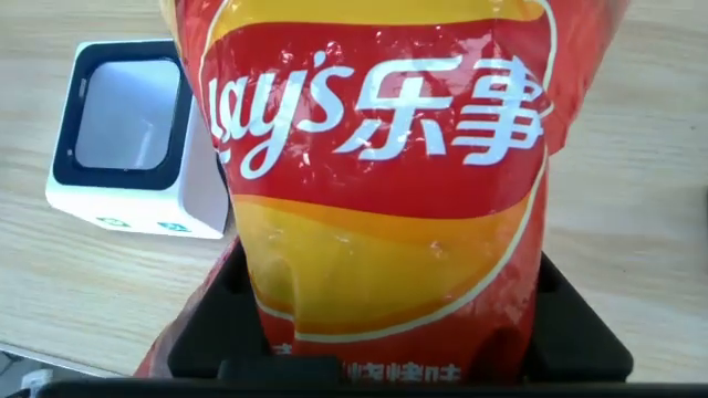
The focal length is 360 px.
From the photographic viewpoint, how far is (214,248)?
0.779ft

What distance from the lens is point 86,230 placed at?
0.828ft
